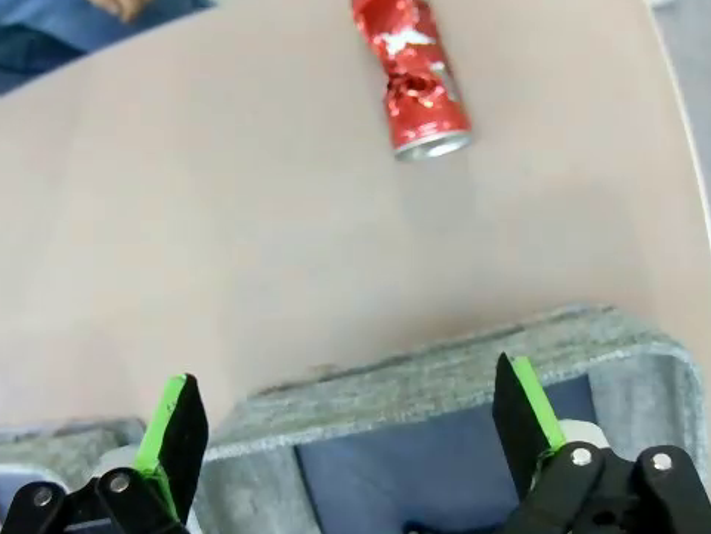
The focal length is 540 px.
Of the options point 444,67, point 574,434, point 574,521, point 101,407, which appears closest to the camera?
point 574,521

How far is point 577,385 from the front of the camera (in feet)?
1.10

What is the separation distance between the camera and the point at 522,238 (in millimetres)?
347

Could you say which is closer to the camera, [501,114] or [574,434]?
[574,434]

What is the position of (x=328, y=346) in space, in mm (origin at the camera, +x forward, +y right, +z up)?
(383, -19, -57)

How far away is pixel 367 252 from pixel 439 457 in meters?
0.15

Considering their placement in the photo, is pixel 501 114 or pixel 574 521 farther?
pixel 501 114

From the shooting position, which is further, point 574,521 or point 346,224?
point 346,224

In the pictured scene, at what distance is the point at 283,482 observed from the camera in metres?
0.35

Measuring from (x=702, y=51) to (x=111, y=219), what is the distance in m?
1.28

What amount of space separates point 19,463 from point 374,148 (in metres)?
0.34

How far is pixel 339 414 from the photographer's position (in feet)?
0.84

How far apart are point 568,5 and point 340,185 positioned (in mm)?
212

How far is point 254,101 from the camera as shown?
39.0 cm

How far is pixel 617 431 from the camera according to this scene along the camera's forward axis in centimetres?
31.9

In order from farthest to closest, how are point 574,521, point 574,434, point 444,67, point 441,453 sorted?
point 441,453, point 444,67, point 574,434, point 574,521

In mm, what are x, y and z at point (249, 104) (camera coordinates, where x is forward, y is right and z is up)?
(391, -80, 124)

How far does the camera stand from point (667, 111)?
319 millimetres

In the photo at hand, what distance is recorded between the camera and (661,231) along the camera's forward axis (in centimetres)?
32.4

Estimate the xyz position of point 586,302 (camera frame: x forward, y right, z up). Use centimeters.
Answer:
(33.7, 15.4, -2.4)

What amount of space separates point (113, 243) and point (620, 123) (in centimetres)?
40.6

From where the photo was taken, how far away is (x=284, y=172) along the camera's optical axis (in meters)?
0.39

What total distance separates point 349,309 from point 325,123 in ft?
0.44
